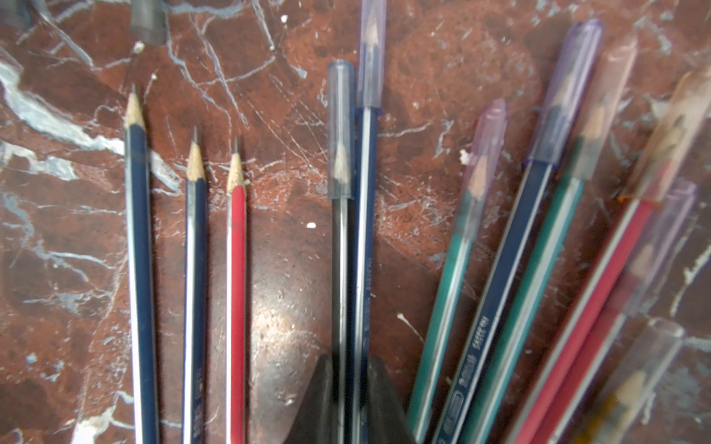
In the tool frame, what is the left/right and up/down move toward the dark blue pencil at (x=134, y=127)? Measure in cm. 8.3 cm to the left / 7.6 cm up
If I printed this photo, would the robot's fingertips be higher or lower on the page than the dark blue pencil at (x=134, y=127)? lower
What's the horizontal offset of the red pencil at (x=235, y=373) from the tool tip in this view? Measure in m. 0.044 m to the left
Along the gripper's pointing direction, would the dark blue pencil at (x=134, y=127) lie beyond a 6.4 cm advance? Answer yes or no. no
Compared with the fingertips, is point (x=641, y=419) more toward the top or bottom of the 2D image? bottom
